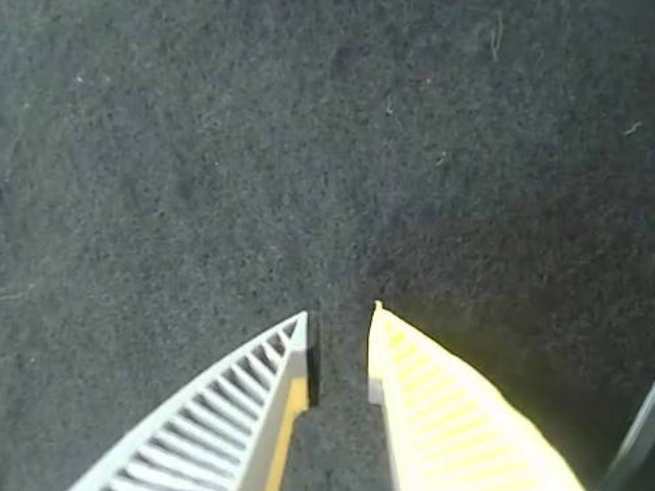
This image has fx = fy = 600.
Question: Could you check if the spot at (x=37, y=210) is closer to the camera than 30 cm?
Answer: Yes.

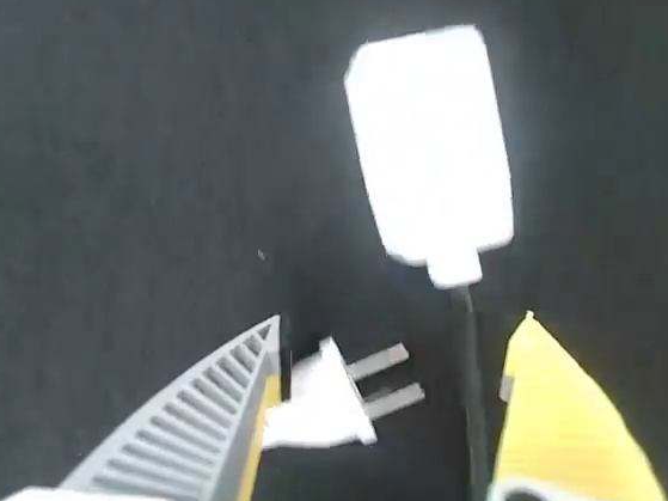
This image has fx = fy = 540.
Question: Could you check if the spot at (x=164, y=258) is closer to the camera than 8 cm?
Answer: No.

